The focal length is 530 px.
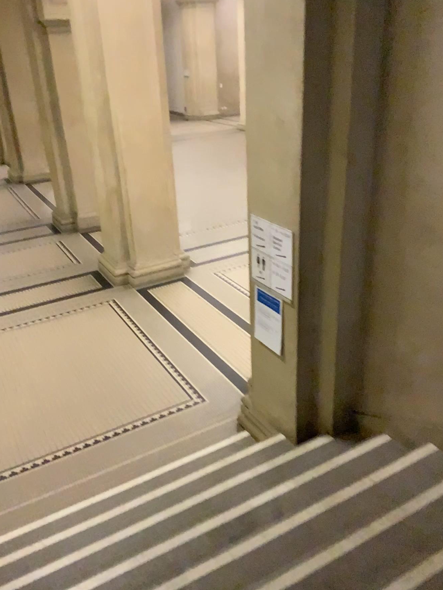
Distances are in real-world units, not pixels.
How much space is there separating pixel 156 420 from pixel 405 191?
109 inches

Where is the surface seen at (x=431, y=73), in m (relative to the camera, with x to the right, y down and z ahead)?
(0.92, -0.98, 2.33)

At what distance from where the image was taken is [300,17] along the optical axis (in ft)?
8.19

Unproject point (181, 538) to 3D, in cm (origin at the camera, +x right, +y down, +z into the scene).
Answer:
(-19, 119, 261)

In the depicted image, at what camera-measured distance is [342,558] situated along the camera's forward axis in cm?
211

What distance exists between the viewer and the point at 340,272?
2.95 m

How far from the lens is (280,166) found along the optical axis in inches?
115

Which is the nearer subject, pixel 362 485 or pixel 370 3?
pixel 370 3

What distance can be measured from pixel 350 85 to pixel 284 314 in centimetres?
135

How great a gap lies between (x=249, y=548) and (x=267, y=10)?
2.57 m

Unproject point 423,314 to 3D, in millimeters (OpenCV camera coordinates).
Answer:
(1030, 101, 2722)

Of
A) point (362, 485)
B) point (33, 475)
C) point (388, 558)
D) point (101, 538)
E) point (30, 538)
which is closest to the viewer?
point (388, 558)

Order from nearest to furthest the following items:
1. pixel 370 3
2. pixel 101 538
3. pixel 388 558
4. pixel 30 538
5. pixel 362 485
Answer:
pixel 388 558 < pixel 370 3 < pixel 362 485 < pixel 101 538 < pixel 30 538

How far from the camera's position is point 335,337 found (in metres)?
3.15

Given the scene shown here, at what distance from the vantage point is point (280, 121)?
111 inches

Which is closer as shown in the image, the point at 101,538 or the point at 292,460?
the point at 101,538

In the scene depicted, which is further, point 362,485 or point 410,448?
point 410,448

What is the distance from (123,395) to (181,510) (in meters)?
1.91

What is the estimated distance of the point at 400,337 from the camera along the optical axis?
2.91 metres

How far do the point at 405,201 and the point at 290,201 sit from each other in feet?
2.01

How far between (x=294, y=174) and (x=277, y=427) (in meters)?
1.81

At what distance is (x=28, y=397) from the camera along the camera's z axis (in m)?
4.72

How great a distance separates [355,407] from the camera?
339 cm
